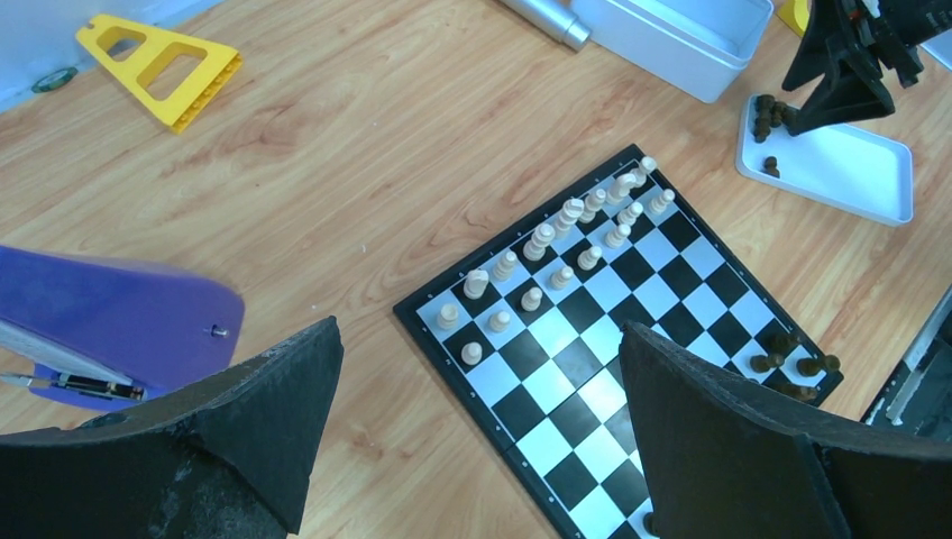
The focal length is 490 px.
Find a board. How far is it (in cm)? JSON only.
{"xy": [540, 393], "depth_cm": 38.4}
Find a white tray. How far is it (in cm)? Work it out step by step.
Location: (844, 167)
Opposite edges: (740, 132), (911, 189)
Size in pixels = sqrt((911 - 740)^2 + (189 - 132)^2) = 180 px
Actual size: about 19.7 cm
Depth = focal length * actual size / size in pixels = 490 * 19.7 / 180 = 53.6 cm
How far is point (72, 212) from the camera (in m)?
0.39
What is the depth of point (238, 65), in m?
0.45
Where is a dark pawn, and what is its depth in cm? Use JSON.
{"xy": [811, 365], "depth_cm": 41.3}
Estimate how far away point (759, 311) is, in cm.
43.3
